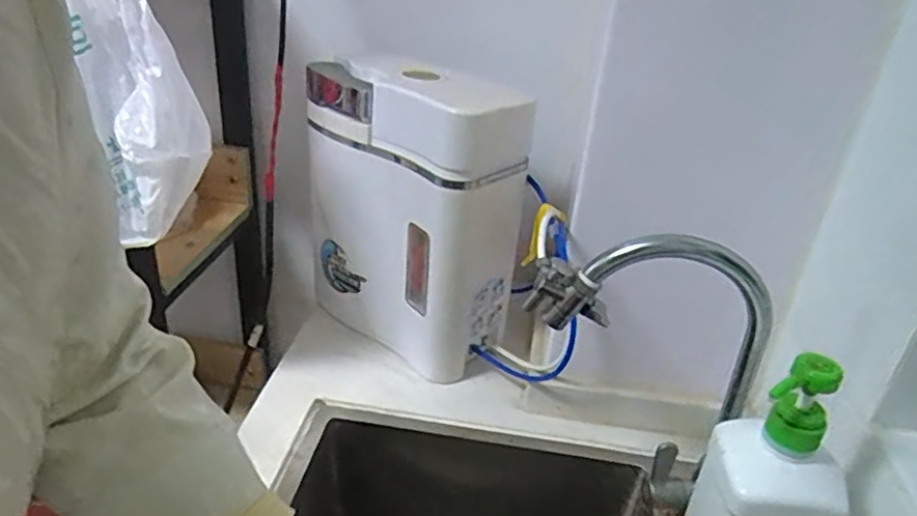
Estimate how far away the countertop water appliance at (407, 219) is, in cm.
79.8
